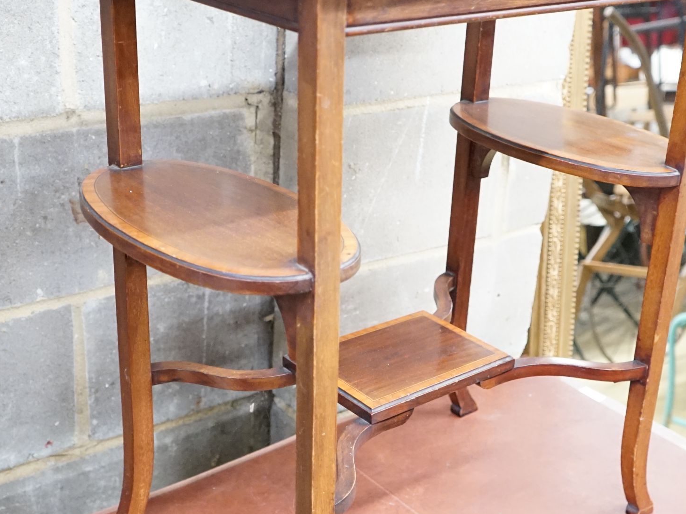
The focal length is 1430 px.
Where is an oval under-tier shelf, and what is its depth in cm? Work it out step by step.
Position in the image: (206, 225)
Endpoints: (79, 192), (356, 271)
Span in the image = sqrt((356 - 79)**2 + (271 - 192)**2) = 288 px
True span ~ 26.5 cm
Depth = focal length * true span / span in the image = 1430 * 26.5 / 288 = 131.6 cm
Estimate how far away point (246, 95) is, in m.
1.733
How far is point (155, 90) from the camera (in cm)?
164.4
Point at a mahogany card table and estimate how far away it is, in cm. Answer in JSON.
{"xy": [302, 235], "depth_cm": 119.9}
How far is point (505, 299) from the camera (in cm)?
203.8
